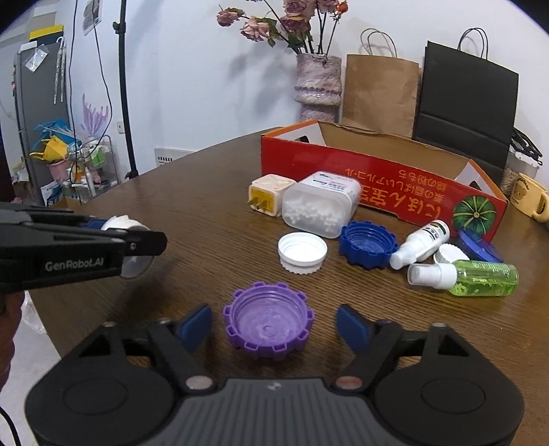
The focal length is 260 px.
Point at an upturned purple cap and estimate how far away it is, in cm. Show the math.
Location: (268, 320)
Edge pixels: (224, 319), (313, 322)
Span in pixels = sqrt((313 - 224)**2 + (322 - 319)**2) = 89 px
Physical span ~ 5.2 cm
Distance = focal length * physical span / span in pixels = 260 * 5.2 / 89 = 15.2 cm
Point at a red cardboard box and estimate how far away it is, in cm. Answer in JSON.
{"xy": [377, 178], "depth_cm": 27.6}
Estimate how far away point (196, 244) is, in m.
0.243
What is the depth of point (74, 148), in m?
1.342
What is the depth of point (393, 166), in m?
0.258
